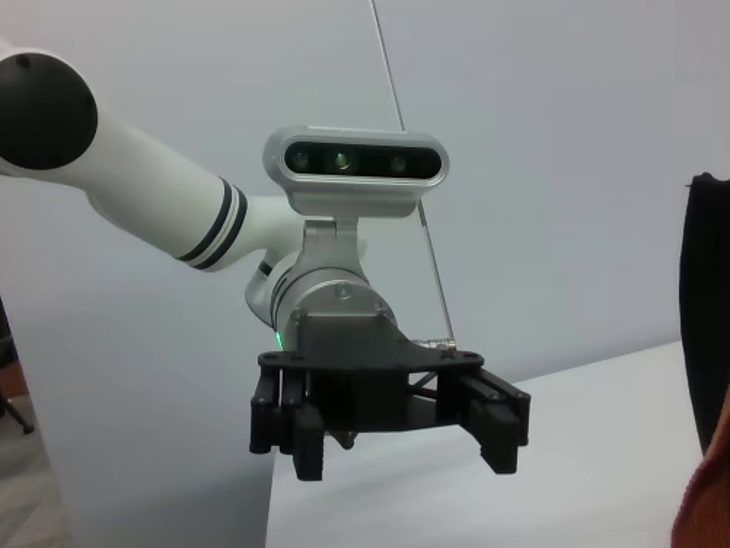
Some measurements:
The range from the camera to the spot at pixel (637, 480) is 22.5 inches.
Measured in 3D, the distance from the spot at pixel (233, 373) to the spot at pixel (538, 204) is 13.1 inches.
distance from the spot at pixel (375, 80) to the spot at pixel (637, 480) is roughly 16.9 inches
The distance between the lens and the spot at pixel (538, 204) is 33.1 inches.
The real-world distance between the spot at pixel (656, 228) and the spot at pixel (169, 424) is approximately 19.7 inches.
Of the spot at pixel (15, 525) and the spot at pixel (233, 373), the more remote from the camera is the spot at pixel (15, 525).
